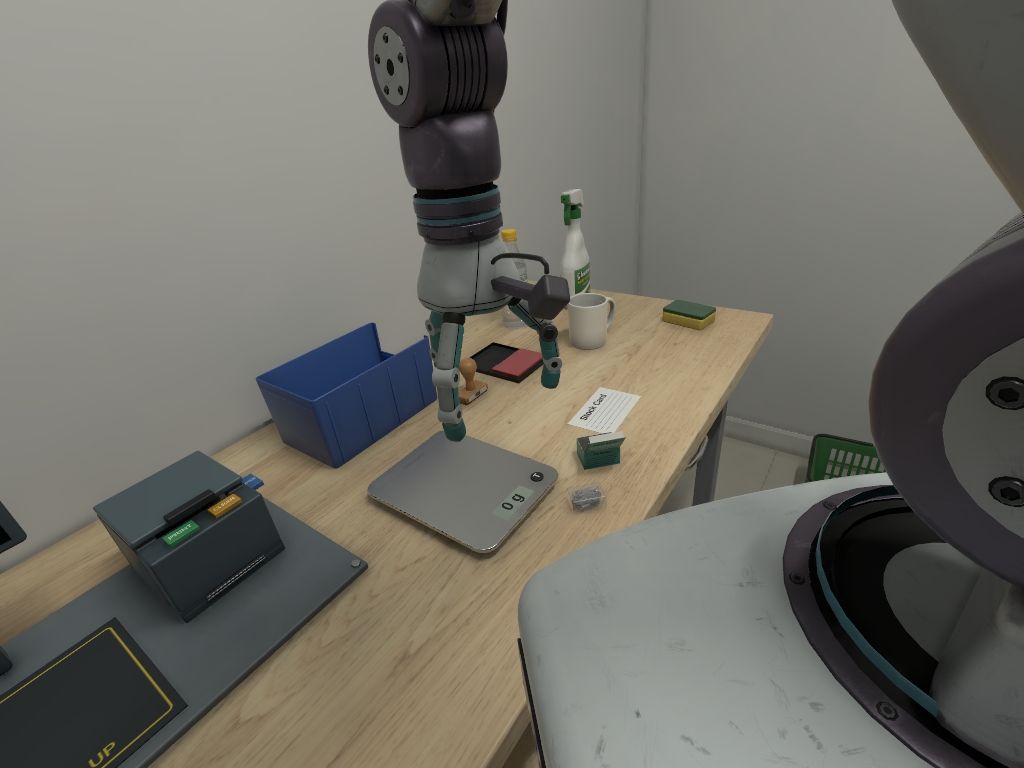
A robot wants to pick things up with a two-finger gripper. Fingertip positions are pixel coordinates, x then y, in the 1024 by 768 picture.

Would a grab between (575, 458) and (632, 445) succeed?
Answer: Yes

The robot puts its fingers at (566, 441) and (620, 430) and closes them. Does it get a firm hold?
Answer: No

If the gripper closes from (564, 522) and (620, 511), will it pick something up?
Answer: No

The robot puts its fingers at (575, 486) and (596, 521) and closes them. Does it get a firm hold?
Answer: Yes

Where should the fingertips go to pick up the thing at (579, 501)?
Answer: [[559, 506], [614, 497]]

